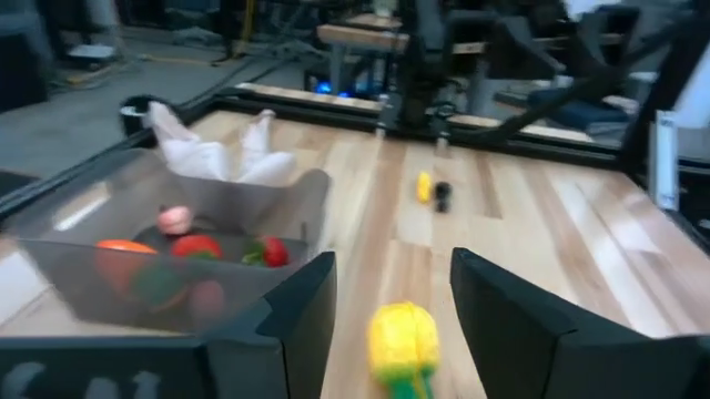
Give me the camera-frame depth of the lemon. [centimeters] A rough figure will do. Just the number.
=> 23
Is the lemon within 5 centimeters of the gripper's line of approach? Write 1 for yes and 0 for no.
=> 0
